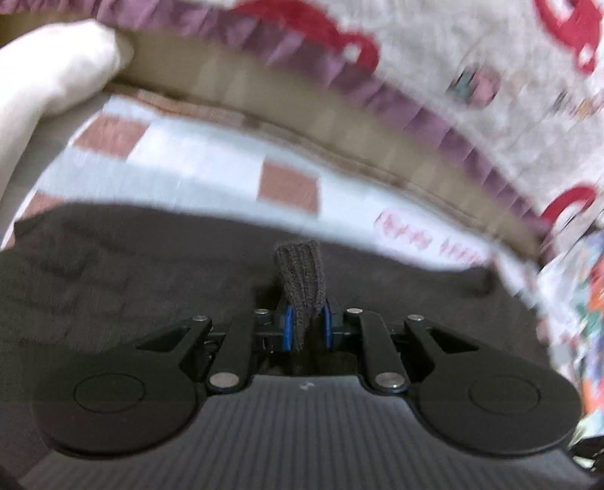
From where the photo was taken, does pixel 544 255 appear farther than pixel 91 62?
Yes

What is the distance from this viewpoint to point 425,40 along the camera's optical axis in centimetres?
25.2

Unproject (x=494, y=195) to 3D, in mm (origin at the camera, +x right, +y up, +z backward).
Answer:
(343, 63, -427)

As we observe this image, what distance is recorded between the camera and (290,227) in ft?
0.878

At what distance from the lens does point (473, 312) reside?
0.271m

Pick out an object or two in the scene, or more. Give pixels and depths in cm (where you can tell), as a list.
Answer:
- white pillow (49, 74)
- sweater (151, 271): 15.5 cm

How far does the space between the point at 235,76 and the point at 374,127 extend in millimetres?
193

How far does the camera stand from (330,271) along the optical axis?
223 mm

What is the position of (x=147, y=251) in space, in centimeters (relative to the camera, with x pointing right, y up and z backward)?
(-10.2, -1.4, -16.2)

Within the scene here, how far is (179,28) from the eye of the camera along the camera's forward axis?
0.229 meters

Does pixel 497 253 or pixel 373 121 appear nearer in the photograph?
pixel 373 121

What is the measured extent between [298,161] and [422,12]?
9.51 inches

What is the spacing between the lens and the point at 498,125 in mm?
326

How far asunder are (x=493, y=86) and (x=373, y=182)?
231 mm

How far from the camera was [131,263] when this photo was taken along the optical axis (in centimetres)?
15.0

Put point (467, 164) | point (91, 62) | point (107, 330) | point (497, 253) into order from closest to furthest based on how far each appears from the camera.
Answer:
point (107, 330), point (91, 62), point (467, 164), point (497, 253)

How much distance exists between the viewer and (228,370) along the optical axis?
64 millimetres

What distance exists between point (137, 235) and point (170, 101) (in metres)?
0.221
